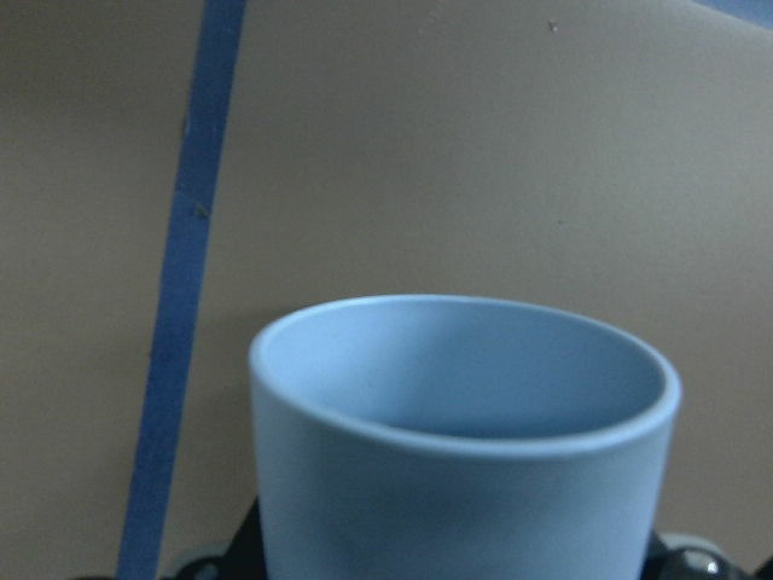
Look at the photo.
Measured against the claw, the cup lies right.
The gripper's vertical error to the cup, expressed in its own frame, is 3.2 cm up.
